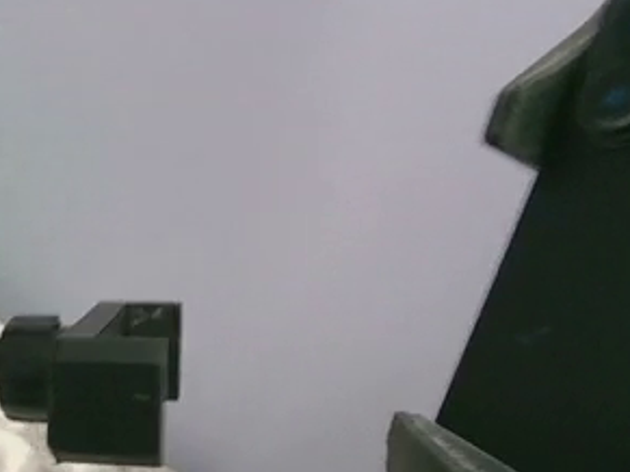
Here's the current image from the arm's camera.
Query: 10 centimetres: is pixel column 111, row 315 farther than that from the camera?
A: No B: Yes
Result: B
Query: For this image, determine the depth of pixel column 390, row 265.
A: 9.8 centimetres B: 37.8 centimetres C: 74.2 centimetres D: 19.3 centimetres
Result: C
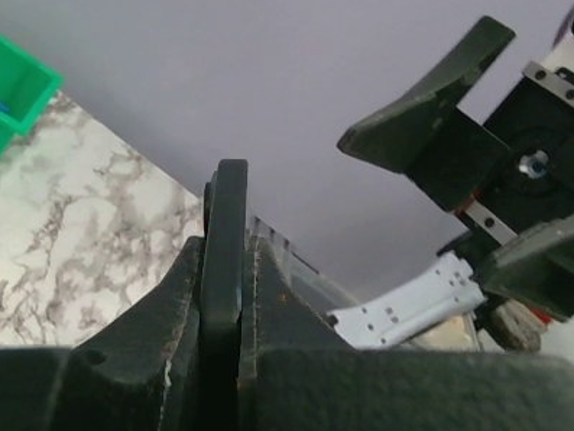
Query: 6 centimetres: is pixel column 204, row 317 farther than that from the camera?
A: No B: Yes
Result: B
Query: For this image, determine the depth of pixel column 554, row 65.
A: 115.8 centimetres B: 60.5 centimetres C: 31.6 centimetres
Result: C
